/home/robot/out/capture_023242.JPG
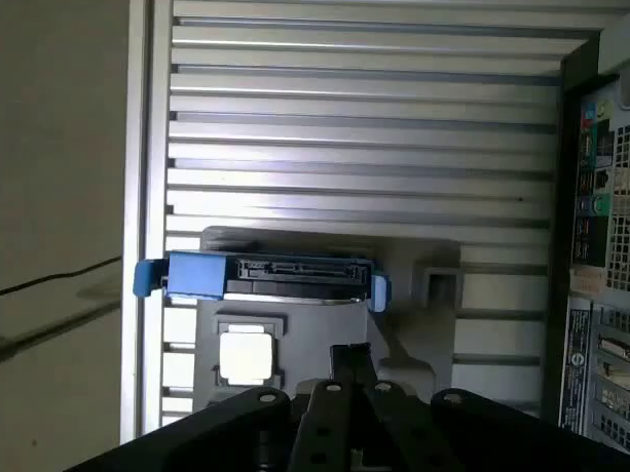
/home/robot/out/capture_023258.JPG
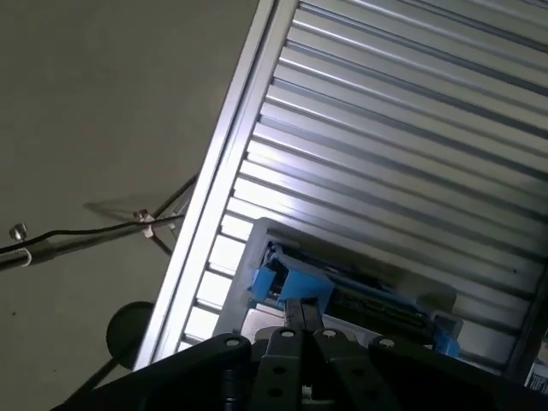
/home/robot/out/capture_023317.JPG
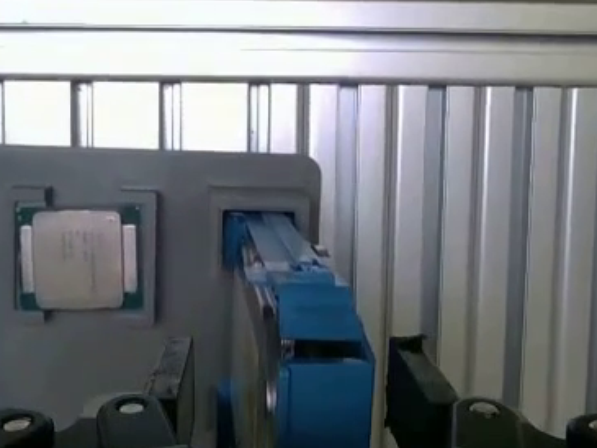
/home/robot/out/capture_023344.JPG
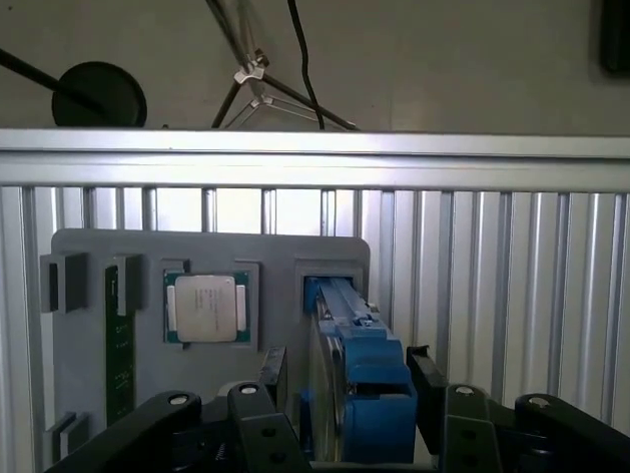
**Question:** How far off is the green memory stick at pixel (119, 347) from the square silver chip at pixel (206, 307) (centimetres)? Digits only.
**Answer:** 6.0

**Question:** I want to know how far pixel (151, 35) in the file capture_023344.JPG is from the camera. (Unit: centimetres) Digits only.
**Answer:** 109.7

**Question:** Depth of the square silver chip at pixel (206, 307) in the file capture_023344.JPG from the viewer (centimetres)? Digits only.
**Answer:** 24.8

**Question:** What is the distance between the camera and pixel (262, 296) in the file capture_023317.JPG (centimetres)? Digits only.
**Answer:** 17.3

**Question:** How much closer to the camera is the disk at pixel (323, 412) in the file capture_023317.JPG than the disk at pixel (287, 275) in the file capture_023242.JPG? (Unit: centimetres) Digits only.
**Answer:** 5.0

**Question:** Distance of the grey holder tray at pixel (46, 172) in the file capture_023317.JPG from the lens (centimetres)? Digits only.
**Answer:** 27.5

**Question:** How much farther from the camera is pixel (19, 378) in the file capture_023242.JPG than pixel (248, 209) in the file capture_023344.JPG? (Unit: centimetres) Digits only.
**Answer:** 94.4

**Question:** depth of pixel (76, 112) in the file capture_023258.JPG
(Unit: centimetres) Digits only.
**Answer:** 114.0

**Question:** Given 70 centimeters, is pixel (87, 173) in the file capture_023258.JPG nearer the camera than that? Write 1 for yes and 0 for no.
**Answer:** 0

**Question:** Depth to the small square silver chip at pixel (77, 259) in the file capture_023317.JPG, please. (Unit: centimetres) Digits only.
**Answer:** 26.9

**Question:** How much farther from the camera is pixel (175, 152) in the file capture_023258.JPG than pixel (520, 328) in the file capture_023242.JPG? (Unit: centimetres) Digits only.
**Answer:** 78.8

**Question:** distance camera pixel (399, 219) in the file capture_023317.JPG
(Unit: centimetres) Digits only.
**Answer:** 30.2

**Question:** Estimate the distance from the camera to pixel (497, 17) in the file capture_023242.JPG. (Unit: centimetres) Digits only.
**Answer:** 33.8

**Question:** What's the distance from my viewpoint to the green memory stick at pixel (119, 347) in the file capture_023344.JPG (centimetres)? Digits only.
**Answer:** 24.8

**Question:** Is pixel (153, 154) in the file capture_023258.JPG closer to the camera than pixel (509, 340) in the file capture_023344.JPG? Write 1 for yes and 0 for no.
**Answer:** 0

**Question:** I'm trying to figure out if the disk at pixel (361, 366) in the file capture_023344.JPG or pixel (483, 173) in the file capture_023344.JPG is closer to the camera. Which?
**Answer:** disk at pixel (361, 366) in the file capture_023344.JPG

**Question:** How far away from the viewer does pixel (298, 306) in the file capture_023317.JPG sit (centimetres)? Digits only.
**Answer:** 15.8

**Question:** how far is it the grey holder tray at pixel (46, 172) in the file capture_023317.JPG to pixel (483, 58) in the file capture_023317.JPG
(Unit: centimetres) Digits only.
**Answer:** 20.4

